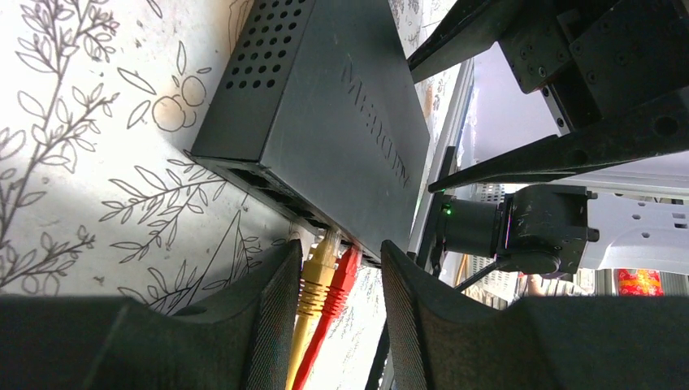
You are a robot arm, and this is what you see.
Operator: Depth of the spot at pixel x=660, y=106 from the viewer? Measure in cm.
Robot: That's 12.2 centimeters.
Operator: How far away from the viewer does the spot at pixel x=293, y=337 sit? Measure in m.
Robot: Maybe 0.123 meters.
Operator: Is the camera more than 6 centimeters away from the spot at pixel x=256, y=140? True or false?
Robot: True.
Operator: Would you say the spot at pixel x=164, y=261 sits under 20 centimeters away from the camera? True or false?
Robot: True.
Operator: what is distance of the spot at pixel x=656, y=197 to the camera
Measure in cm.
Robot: Around 58.9 centimeters.
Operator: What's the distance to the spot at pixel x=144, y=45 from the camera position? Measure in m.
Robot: Close to 0.082 meters.
